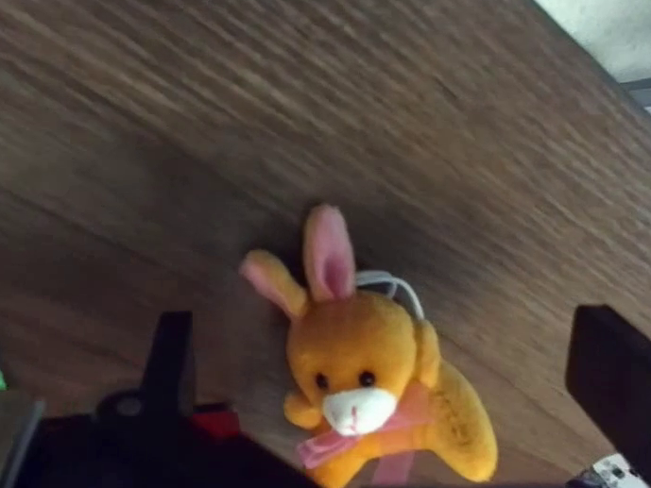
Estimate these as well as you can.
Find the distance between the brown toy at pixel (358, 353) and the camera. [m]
Somewhere near 0.178 m.
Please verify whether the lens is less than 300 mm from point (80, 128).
yes
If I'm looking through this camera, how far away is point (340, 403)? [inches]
It's 7.0 in away.
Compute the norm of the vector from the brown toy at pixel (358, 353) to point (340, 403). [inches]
Straight line: 0.5 in.
